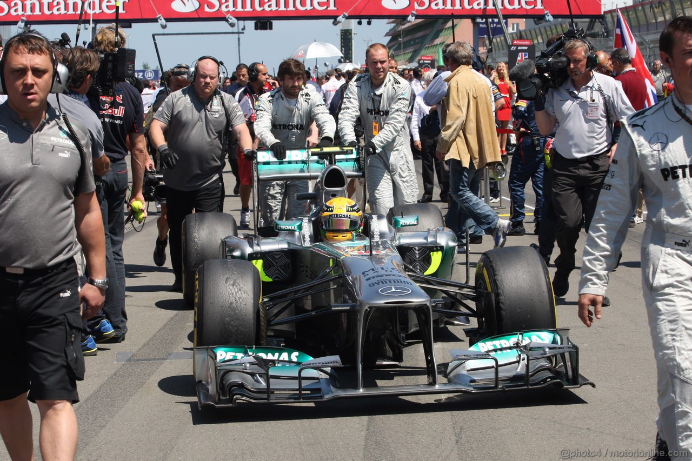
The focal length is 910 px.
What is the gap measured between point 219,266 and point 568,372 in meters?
2.11

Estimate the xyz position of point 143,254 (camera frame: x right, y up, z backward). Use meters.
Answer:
(-2.36, -0.28, -10.63)

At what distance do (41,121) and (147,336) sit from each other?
338cm

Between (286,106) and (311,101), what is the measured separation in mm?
254

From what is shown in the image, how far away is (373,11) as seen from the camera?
34.5 meters

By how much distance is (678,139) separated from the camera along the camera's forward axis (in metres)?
3.49

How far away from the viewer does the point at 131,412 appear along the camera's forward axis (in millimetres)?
5109

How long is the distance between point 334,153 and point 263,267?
4.75 feet

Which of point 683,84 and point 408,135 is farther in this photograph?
point 408,135

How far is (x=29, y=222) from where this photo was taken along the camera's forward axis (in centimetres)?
366

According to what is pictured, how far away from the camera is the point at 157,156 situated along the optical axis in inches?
310

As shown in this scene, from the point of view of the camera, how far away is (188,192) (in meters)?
8.11

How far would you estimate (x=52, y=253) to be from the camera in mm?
3709

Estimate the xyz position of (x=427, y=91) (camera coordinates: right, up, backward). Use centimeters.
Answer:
(92, 158, -1038)

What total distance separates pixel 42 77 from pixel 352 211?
120 inches

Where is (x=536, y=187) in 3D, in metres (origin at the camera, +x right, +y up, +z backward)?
(2.39, 0.54, -11.50)

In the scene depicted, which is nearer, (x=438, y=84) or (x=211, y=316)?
(x=211, y=316)

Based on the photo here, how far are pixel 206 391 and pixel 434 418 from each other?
4.06 feet

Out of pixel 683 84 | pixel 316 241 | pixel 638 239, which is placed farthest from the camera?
pixel 638 239

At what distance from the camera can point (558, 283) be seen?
7.65 m

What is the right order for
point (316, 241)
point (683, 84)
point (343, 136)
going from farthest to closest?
point (343, 136)
point (316, 241)
point (683, 84)

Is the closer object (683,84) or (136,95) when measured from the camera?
(683,84)
